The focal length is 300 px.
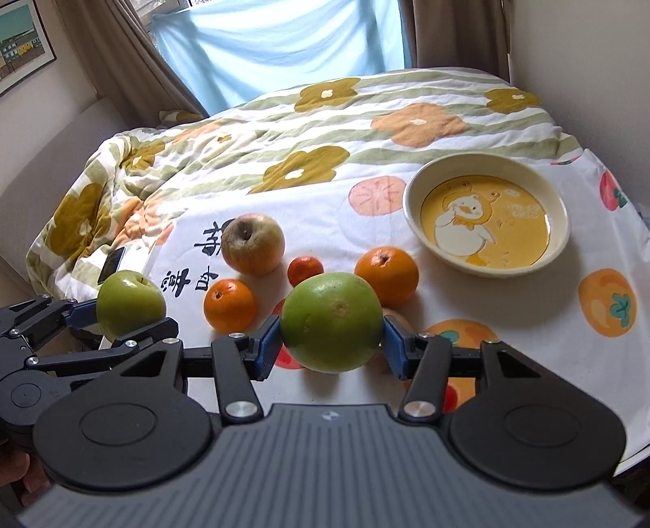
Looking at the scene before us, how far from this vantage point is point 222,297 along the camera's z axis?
28.9cm

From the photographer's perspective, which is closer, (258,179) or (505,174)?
(505,174)

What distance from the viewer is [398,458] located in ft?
0.141

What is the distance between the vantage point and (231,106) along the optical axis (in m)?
1.557

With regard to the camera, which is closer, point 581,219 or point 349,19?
point 581,219

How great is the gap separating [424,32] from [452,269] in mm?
1342

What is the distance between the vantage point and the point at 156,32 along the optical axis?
45.14 inches

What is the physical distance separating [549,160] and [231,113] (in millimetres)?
1222

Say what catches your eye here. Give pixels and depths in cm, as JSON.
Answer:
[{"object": "dimpled green citrus", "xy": [332, 323], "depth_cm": 11.8}, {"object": "duck-printed bowl", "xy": [486, 221], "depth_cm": 31.7}]

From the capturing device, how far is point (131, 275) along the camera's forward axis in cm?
16.9

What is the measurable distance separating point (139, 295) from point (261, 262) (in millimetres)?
165

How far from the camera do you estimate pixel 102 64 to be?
3.623 feet

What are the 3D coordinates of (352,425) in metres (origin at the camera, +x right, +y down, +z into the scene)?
(0.005, 0.035, 0.053)

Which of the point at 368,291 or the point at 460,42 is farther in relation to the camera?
the point at 460,42

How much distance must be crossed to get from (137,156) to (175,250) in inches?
41.26

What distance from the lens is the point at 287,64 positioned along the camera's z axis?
1.384 metres

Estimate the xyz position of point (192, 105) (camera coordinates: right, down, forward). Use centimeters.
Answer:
(-79.1, -84.9, 148.6)

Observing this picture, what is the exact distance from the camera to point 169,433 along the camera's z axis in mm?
45
